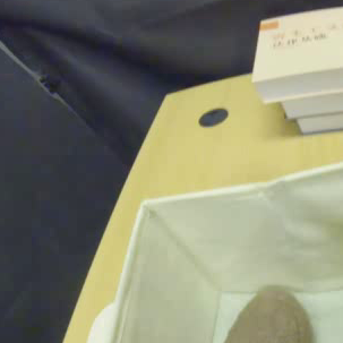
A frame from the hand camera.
How far are pixel (305, 274) and pixel (65, 263) from each other? (in m) Return JSON. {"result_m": 0.74}
How far is pixel (65, 263) from me, looking through this camera? (in m) Return JSON. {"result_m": 0.90}
Is pixel (223, 291) out past 0.5 m from the camera? Return JSON. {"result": false}
Give me the direct distance from pixel (76, 140) to pixel (177, 183). (in m) Return JSON. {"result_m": 0.51}
Depth to pixel (177, 183), please. (in m) Return JSON. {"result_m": 0.56}
Give the depth of pixel (305, 274) relative to the camera. (in m) Return JSON. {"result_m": 0.29}
Distance of pixel (324, 280) from the lens? (in m) Return JSON. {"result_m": 0.29}
